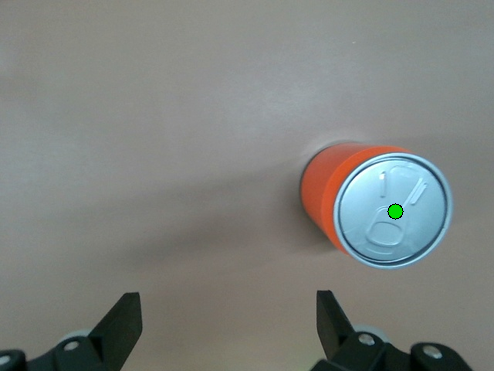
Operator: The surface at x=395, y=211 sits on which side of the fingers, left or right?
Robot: right
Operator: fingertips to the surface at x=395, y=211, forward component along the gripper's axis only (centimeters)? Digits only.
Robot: 25
